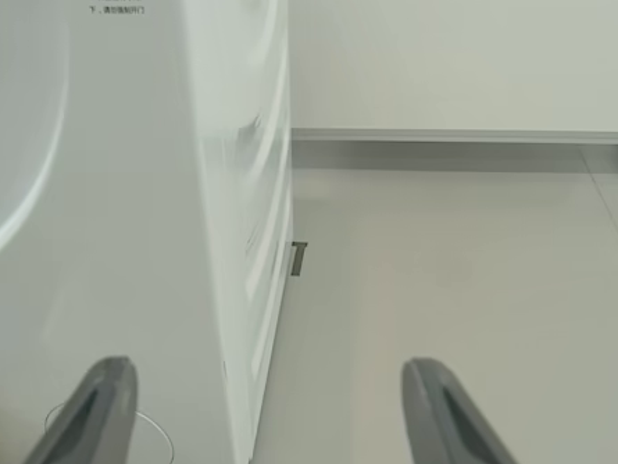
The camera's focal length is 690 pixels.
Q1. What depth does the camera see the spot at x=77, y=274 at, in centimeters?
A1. 45.8

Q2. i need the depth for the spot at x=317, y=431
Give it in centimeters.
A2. 69.1

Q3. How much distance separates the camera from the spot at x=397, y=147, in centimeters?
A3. 126.8

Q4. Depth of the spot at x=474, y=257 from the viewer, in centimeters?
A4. 97.2

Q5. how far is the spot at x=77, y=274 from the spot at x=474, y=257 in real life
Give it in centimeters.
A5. 63.7

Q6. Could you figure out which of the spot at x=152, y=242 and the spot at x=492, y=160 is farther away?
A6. spot at x=492, y=160

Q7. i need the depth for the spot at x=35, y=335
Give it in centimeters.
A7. 48.9

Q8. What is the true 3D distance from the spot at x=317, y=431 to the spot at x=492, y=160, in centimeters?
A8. 68.5

